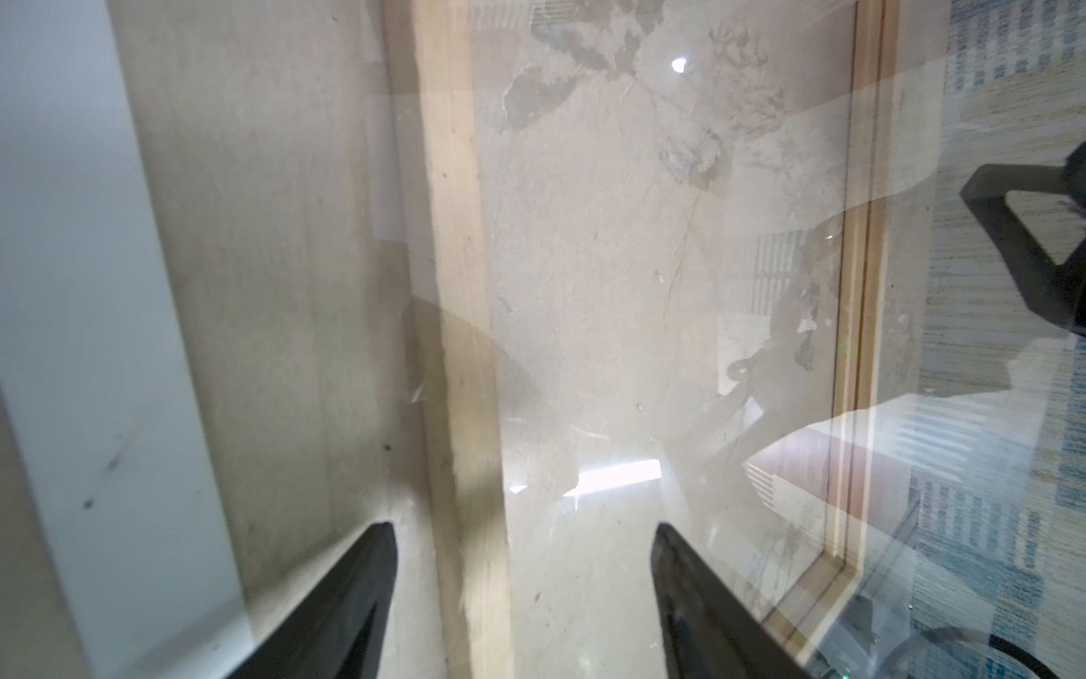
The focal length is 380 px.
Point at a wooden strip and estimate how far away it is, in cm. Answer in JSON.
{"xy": [427, 31], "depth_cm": 9.7}
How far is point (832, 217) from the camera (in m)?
0.260
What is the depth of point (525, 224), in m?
0.123
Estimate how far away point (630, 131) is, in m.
0.146
